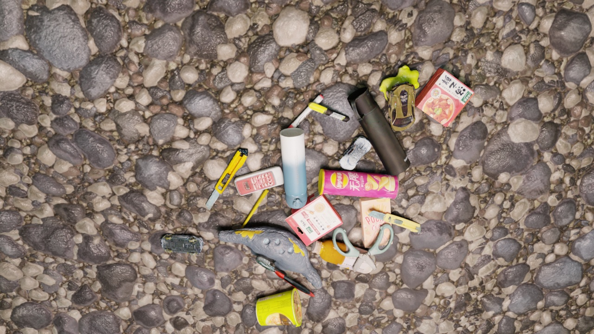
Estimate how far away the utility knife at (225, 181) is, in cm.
117.3
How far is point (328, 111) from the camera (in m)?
1.103
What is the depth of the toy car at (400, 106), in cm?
109.3
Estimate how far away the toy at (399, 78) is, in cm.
109.4
